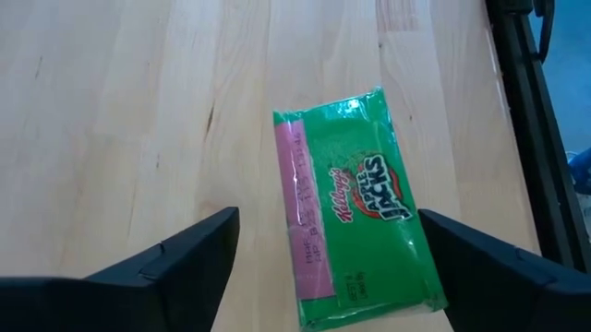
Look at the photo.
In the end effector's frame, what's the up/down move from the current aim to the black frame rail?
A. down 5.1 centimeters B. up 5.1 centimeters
A
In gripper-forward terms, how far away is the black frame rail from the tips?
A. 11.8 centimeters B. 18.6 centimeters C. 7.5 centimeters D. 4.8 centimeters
C
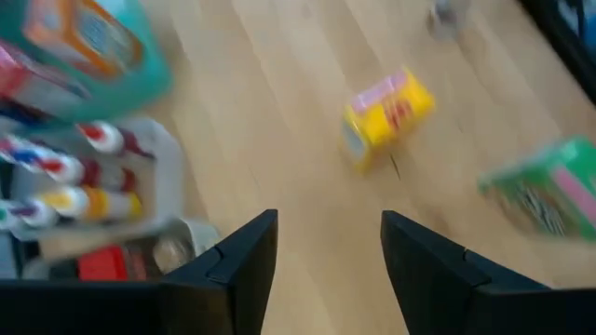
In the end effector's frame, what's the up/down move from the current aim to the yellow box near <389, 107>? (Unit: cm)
Up 2.0 centimeters.
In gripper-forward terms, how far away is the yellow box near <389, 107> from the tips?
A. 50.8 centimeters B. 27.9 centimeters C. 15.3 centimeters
C
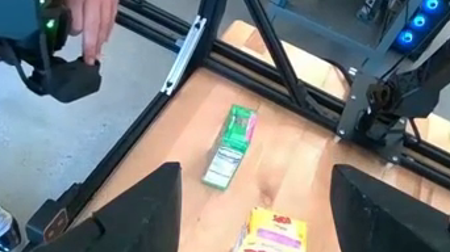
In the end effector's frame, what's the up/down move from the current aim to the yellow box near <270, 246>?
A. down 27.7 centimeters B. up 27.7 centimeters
A
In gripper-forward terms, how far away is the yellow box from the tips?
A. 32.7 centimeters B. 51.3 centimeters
A
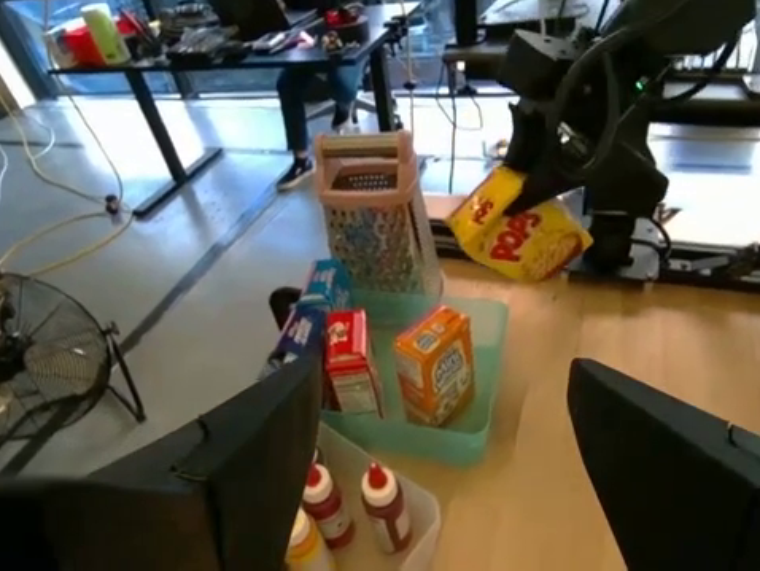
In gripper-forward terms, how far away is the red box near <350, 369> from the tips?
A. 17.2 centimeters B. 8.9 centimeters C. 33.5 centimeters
C
